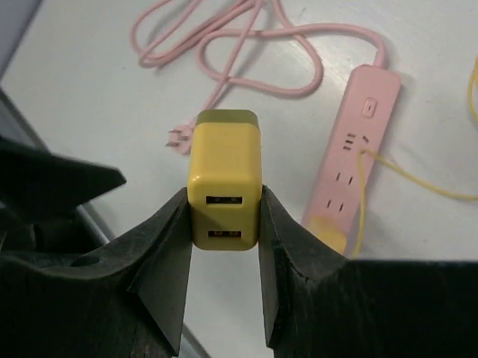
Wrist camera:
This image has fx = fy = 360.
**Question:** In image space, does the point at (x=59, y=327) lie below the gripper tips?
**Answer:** Yes.

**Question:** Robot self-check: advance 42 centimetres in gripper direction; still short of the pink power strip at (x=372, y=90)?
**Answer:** No.

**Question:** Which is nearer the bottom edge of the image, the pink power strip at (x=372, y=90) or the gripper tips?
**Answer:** The gripper tips are closer to the bottom edge than the pink power strip at (x=372, y=90).

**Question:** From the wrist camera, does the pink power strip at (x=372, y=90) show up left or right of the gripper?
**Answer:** Right!

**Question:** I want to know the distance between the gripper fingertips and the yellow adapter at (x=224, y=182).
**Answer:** It's 2.8 centimetres.

